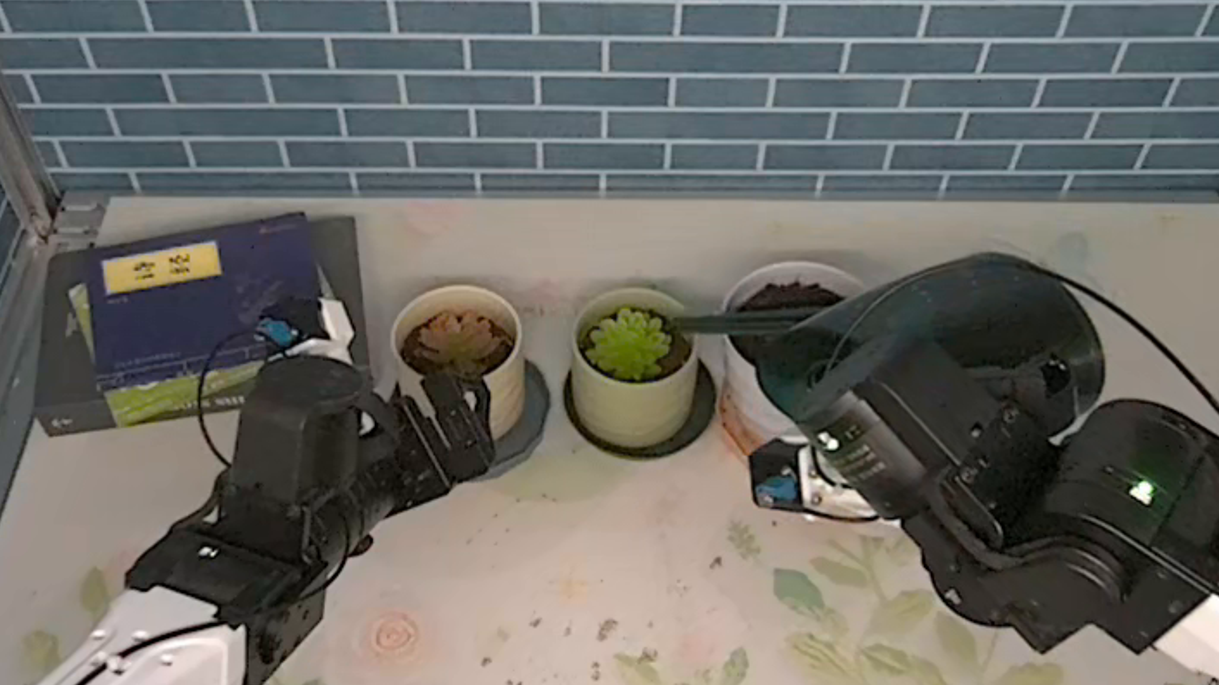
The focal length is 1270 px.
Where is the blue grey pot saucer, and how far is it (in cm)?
(517, 446), 104.3 cm
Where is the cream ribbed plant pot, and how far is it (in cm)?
(506, 389), 100.5 cm
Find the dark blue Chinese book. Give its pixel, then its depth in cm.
(185, 301), 105.3 cm
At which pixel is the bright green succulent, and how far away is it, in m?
(631, 342), 1.003 m
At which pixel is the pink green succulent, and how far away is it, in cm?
(465, 342), 101.3 cm
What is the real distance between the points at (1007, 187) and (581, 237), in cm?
43.2
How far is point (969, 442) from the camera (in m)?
0.512
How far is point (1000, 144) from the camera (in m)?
1.210
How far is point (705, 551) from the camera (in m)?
0.994
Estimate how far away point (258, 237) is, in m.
1.078
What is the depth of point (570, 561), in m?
0.988
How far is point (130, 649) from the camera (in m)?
0.556
